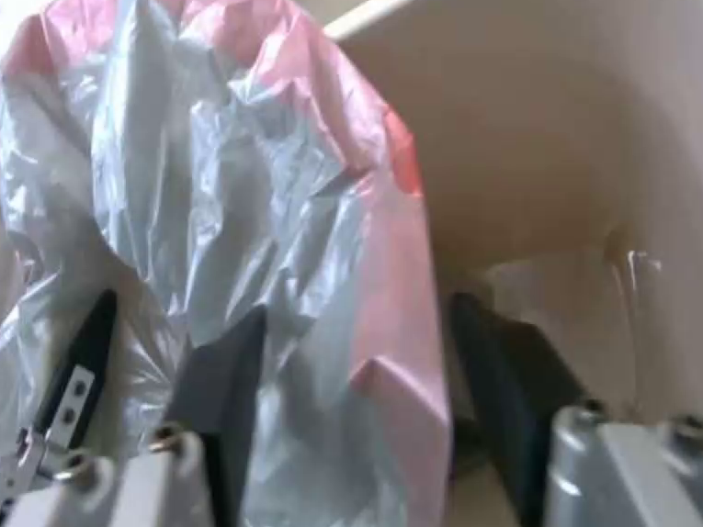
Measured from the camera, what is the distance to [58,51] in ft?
0.507

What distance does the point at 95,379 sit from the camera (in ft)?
0.623

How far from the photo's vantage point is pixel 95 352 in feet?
0.629

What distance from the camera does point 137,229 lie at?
0.432 ft

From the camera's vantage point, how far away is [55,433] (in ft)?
0.578
